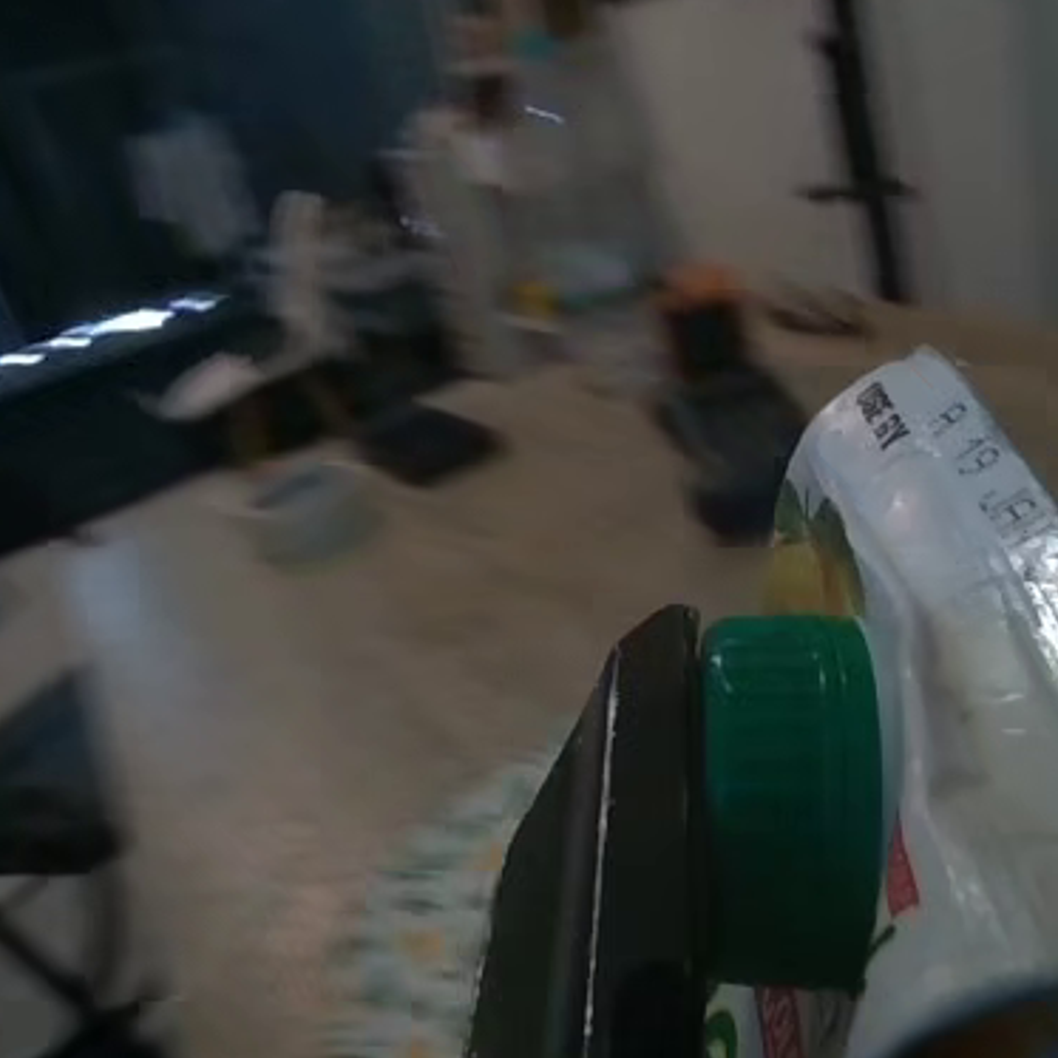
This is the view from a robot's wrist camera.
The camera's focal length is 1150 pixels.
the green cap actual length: 2.5 cm
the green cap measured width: 1.1 cm
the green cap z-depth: 7.7 cm
